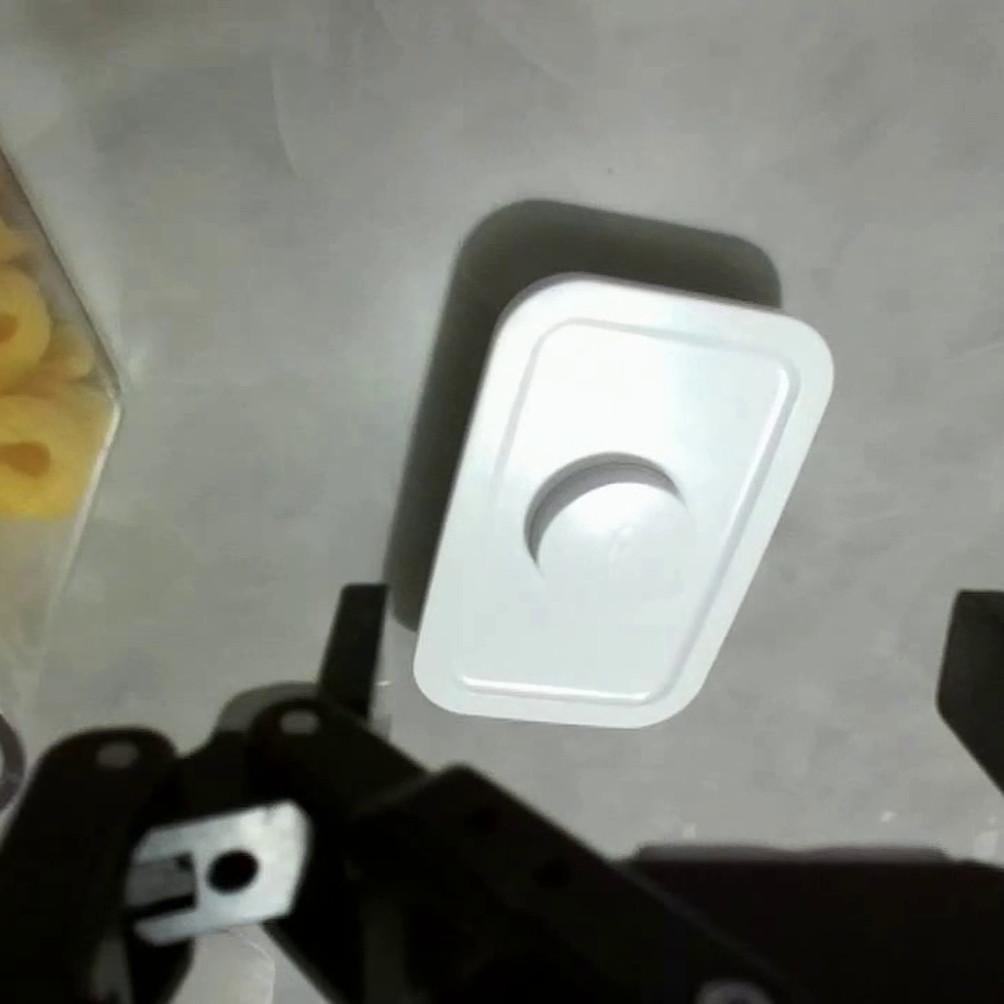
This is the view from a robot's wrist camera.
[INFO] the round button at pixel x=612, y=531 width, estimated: 5.2 cm
